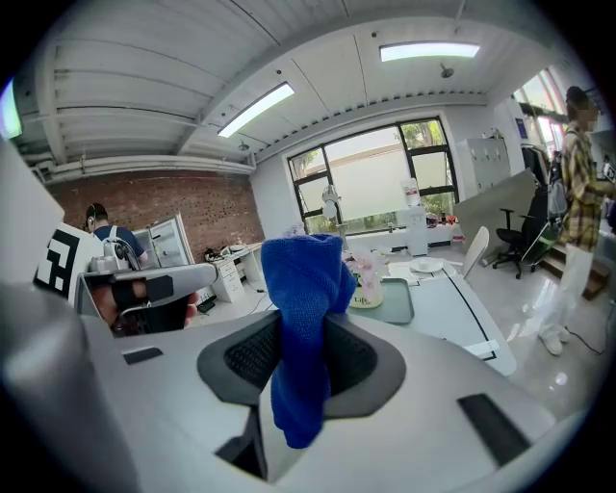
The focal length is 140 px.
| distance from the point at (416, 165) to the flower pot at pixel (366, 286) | 3.2 m |
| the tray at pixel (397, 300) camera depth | 0.4 m |
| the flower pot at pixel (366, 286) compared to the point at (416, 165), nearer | The flower pot at pixel (366, 286) |
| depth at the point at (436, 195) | 2.3 m |
